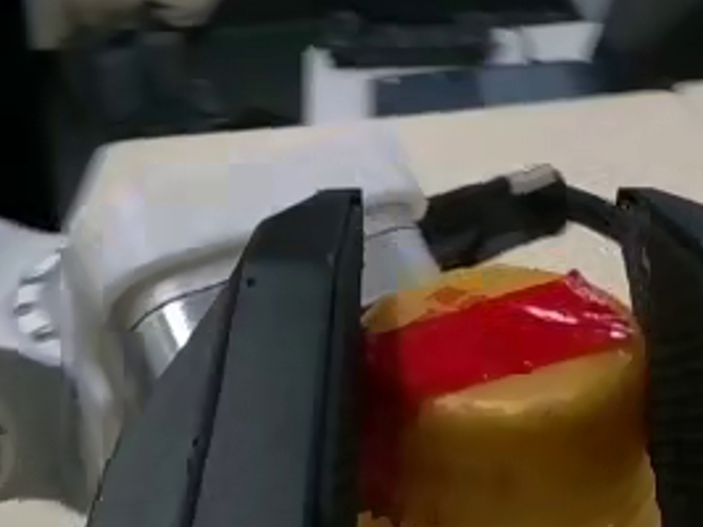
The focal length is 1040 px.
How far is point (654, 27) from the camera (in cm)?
98.5
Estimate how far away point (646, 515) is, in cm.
9.3
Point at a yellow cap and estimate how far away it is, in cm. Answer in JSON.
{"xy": [517, 509], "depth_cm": 8.7}
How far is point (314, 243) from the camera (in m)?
0.082
